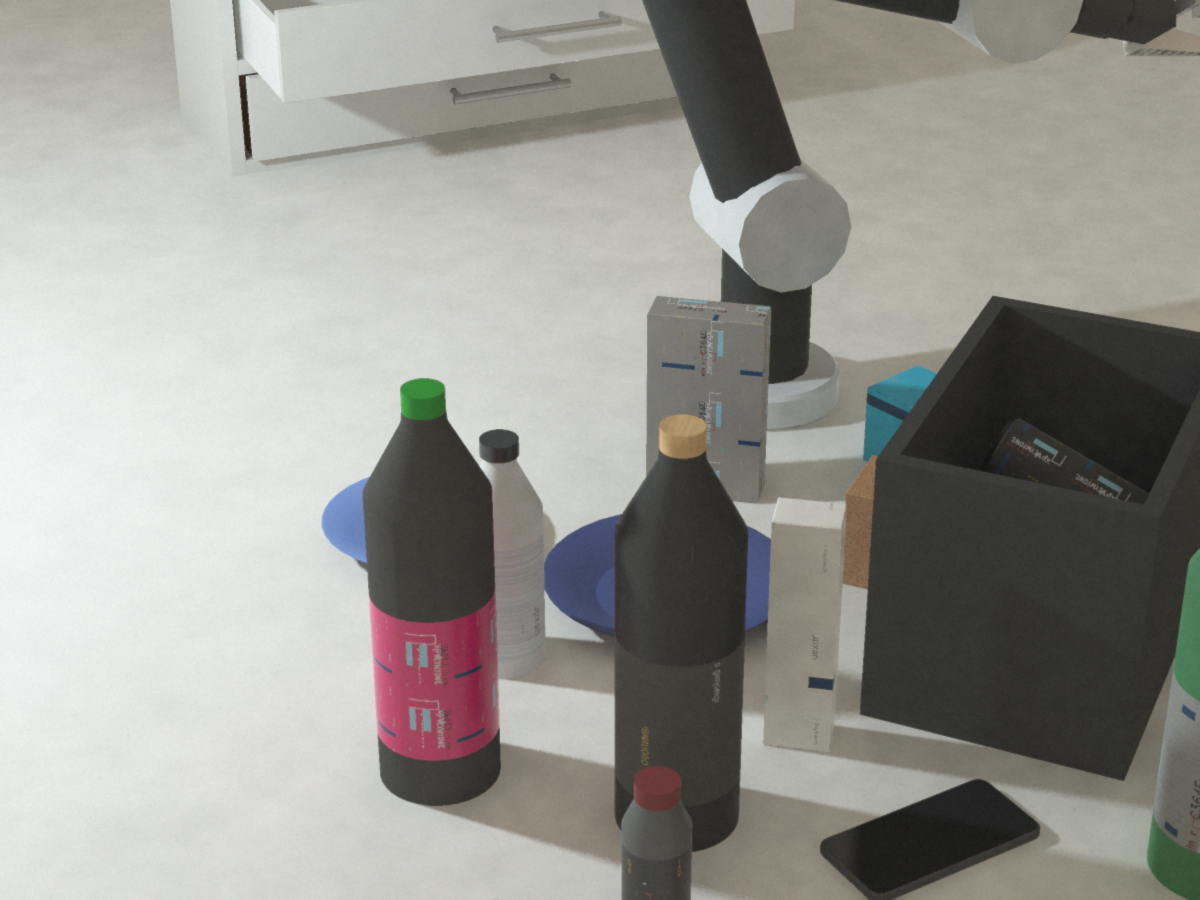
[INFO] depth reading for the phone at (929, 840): 154 cm
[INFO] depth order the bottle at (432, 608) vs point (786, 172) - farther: point (786, 172)
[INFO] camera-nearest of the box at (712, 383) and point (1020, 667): point (1020, 667)
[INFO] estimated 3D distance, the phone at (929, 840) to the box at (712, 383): 51 cm
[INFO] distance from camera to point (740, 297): 206 cm
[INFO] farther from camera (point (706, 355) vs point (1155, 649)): point (706, 355)
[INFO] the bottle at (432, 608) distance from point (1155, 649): 53 cm
